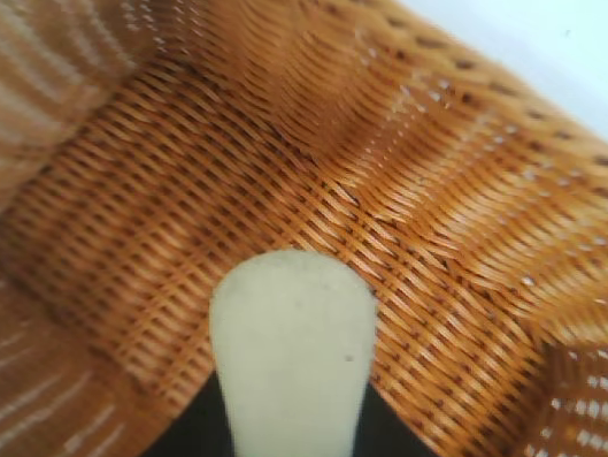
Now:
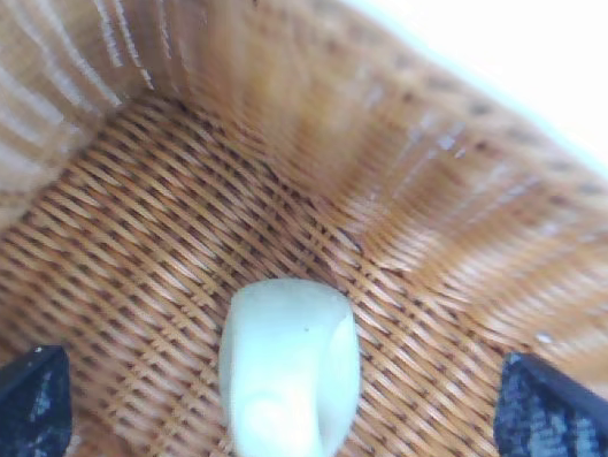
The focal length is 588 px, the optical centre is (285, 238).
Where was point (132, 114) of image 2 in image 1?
[146, 76]
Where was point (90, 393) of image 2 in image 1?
[102, 333]
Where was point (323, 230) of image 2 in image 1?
[323, 184]
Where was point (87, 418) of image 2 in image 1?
[99, 356]
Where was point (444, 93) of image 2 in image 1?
[433, 50]
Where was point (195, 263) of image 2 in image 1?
[202, 212]
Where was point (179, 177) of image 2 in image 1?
[189, 134]
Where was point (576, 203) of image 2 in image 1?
[552, 147]
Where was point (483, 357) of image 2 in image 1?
[471, 301]
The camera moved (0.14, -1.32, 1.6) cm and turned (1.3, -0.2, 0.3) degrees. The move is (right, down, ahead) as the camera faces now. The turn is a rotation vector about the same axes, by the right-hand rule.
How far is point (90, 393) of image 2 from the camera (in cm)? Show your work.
Same point in image 1: (102, 333)
Lens distortion: small
Without the rotation = (102, 333) rotated by (-1.3, 0.2, -0.3) degrees = (104, 348)
Parallax in y = 348 − 393 = -45 px
Pixels from centre = 348 − 238 = 110 px
Depth = (focal length × move down − pixels from centre × move ahead) / parallax = (588 × (-1.32) − 110 × 1.6) / (-45) = (-776.16 − 176) / (-45) = -952.16 / (-45) = 21.2 cm
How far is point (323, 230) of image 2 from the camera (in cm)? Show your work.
Same point in image 1: (323, 184)
Lens distortion: small
Without the rotation = (323, 184) rotated by (-1.3, 0.2, -0.3) degrees = (325, 197)
Parallax in y = 197 − 230 = -33 px
Pixels from centre = 197 − 238 = -41 px
Depth = (focal length × move down − pixels from centre × move ahead) / parallax = (588 × (-1.32) − (-41) × 1.6) / (-33) = (-776.16 − (-65.6)) / (-33) = -710.56 / (-33) = 21.5 cm
